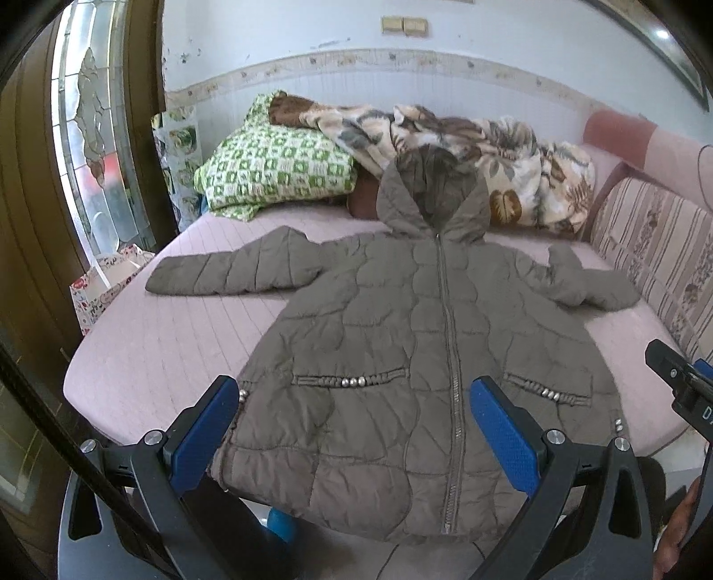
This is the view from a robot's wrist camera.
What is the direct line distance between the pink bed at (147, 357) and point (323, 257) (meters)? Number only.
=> 0.374
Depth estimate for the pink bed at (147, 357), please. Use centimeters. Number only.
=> 36.2
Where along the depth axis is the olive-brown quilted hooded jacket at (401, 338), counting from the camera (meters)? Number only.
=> 0.368
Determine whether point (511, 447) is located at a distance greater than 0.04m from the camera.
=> yes
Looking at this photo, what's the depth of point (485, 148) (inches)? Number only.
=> 27.9
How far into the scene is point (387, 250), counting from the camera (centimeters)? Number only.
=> 56.4
